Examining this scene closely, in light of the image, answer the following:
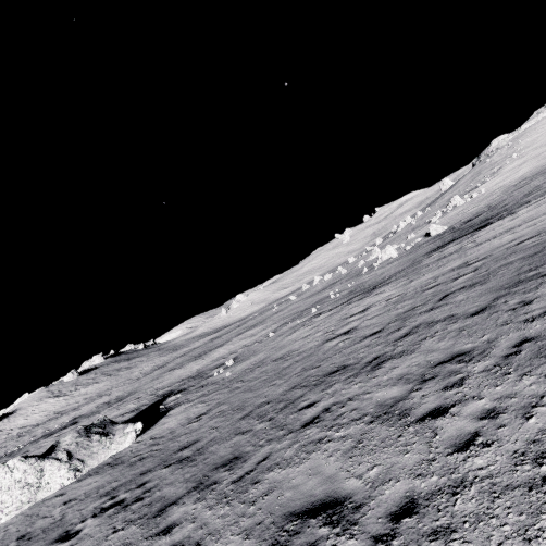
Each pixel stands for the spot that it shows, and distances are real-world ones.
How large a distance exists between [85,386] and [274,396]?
7712 centimetres

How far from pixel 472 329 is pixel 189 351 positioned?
54.9m

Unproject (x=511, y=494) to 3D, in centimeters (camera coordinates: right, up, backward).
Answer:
(260, -241, -365)

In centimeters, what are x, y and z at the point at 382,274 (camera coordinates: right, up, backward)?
(908, -20, -2842)

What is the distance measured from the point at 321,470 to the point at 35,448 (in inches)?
1589

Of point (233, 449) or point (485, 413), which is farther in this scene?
point (233, 449)

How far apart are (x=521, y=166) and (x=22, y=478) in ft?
198

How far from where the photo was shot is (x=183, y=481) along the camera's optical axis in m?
9.14

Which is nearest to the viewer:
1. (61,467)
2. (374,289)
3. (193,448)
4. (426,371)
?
(426,371)

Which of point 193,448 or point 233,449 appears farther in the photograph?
point 193,448

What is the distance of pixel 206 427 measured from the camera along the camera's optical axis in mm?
13116

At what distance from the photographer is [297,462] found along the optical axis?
6.75 m

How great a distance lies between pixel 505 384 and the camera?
548cm

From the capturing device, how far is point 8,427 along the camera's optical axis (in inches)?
2471

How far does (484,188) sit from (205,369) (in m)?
44.6

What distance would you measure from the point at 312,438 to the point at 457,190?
66497 mm

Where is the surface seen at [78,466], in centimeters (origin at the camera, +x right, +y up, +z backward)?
(-896, -899, -1636)

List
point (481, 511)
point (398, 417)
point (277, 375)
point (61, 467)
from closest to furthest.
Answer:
point (481, 511) < point (398, 417) < point (277, 375) < point (61, 467)

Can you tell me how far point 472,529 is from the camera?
3527mm

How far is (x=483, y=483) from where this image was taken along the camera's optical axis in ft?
13.0

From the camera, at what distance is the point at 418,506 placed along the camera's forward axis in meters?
4.18

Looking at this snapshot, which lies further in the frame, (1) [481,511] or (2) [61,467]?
(2) [61,467]

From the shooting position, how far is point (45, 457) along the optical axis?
53.6 feet
